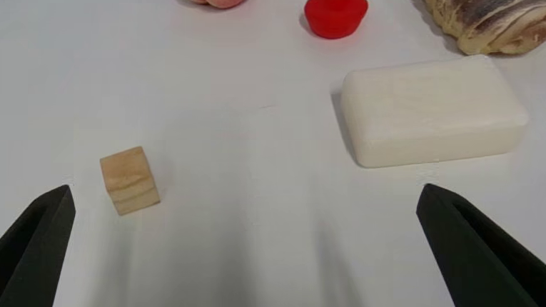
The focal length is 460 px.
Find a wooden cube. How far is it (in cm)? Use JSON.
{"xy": [129, 180], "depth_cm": 24.4}
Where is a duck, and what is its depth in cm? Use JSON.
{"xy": [337, 1], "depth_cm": 32.8}
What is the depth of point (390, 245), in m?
0.227
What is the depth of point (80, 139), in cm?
30.9
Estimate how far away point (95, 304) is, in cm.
22.8
